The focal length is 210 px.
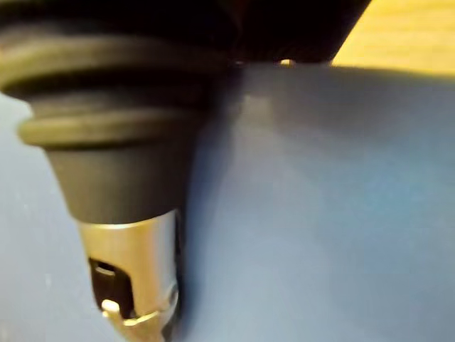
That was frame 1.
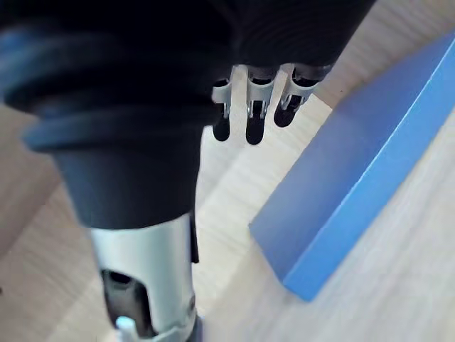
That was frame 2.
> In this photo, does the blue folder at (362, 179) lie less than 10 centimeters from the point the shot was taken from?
nope
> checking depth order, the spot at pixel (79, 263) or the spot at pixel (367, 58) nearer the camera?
The spot at pixel (367, 58).
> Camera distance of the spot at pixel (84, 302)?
It's about 40.0 centimeters away.
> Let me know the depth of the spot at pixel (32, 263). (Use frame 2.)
38.2 centimeters or so.
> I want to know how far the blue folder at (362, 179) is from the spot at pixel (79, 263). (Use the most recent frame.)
Roughly 47.4 centimeters in a straight line.
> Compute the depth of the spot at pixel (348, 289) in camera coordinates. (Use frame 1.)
It's 12.7 centimeters away.
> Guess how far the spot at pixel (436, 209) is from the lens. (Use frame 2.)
Maybe 17.7 centimeters.
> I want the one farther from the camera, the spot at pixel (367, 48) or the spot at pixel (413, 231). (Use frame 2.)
I'd go with the spot at pixel (367, 48).
